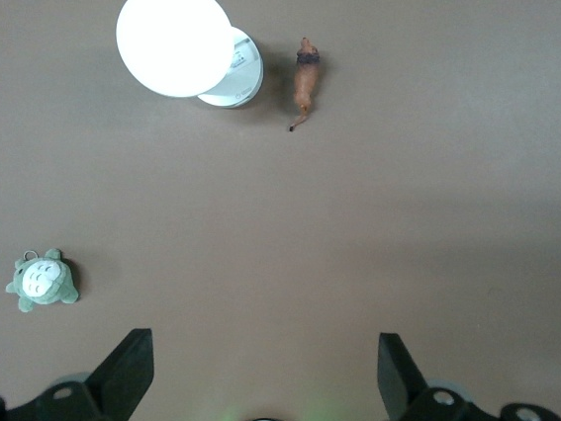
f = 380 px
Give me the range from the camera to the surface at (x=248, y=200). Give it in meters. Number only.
0.644
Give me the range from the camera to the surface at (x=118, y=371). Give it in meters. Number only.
0.122
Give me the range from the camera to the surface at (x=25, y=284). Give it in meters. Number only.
0.628
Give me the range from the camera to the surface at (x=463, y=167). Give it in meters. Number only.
0.612
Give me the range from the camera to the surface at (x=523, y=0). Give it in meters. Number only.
0.564
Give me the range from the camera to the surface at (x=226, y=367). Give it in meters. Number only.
0.702
